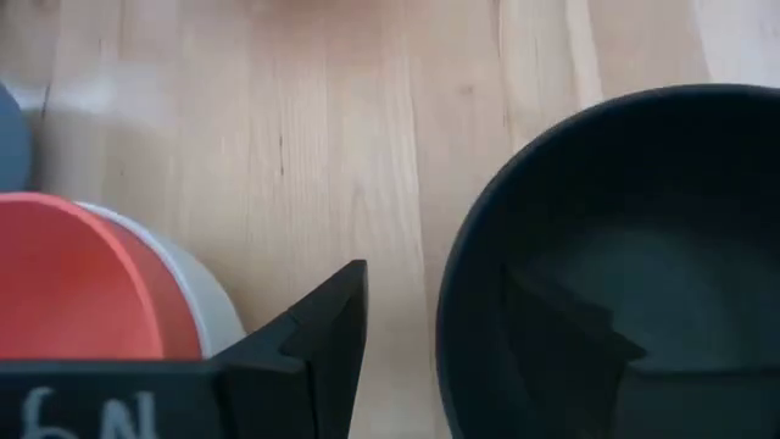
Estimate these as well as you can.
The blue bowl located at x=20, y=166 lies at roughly 217 mm from the camera.
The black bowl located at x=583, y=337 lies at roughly 66 mm from the camera.
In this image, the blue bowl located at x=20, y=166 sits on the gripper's left.
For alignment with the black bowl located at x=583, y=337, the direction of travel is right.
